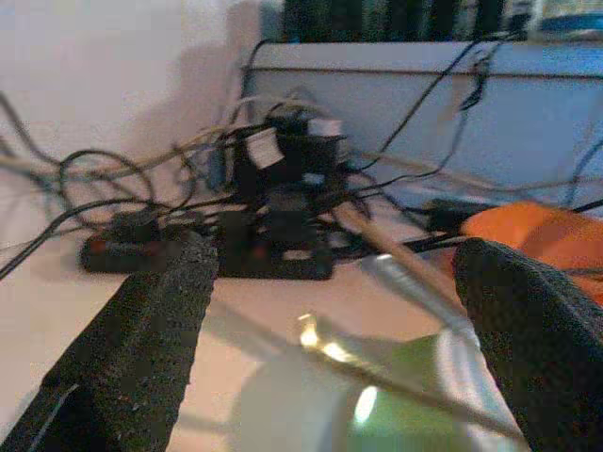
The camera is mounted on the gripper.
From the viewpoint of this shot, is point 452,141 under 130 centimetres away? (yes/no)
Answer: yes
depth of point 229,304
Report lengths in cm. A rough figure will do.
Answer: I'd say 33 centimetres.
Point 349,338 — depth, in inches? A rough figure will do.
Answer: Around 11 inches.
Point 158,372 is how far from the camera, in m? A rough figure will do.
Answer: Close to 0.07 metres.
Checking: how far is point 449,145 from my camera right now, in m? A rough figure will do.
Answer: Around 0.52 metres.
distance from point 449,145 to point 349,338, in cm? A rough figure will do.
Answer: It comes to 35 centimetres.
